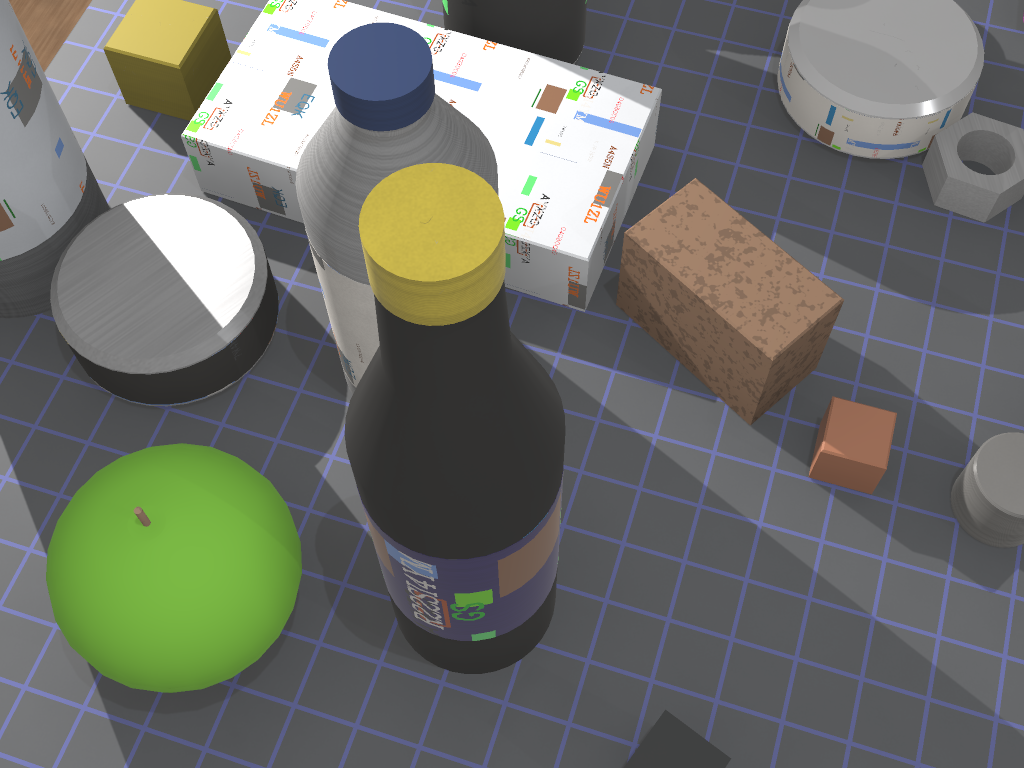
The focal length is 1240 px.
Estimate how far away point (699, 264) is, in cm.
46.3
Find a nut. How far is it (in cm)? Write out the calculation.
Position in the image: (982, 149)
Edges: (961, 214), (992, 119)
Size in pixels = √((992 − 961)² + (214 − 119)²) = 100 px
Physical size ≈ 4.4 cm
Distance from the camera = focal length × physical size ÷ size in pixels = 1240 × 4.4 ÷ 100 = 54.6 cm
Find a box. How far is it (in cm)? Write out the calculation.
Position in the image: (725, 300)
Edges: (640, 221), (809, 373)
Size in pixels = √((809 − 640)² + (373 − 221)²) = 227 px
Physical size ≈ 9.1 cm
Distance from the camera = focal length × physical size ÷ size in pixels = 1240 × 9.1 ÷ 227 = 49.7 cm
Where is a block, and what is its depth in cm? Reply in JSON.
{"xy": [168, 55], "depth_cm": 53.7}
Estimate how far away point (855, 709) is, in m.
0.436
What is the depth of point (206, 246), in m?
0.491
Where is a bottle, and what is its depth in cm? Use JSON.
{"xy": [455, 428], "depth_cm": 29.9}
